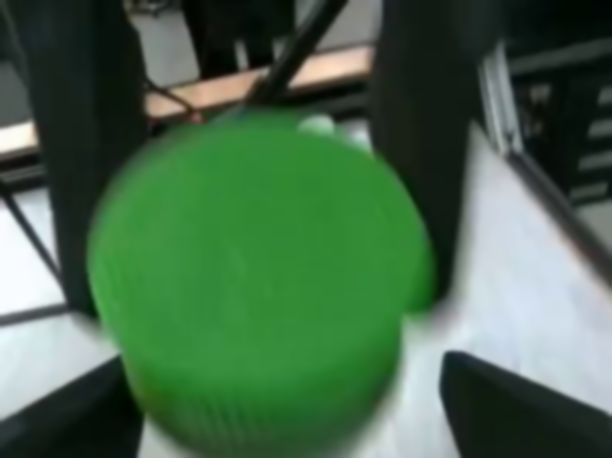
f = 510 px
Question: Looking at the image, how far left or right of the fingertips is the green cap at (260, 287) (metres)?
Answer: 0.009 m to the left.

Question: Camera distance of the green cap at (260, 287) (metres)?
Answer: 0.061 m.

